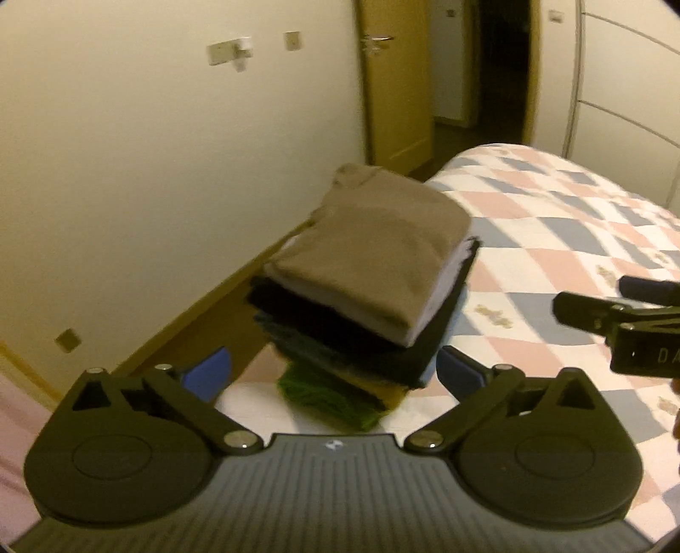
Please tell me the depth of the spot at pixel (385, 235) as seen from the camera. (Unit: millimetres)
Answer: Roughly 345 mm.
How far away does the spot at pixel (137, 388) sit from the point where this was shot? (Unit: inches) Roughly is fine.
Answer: It's about 3 in away.
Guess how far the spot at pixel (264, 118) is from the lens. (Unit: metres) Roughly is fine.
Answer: Close to 1.24 m.
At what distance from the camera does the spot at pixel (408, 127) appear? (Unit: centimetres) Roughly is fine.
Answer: 200 cm or so.
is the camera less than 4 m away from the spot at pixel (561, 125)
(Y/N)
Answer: Y
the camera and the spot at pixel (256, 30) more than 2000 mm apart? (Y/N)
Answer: N
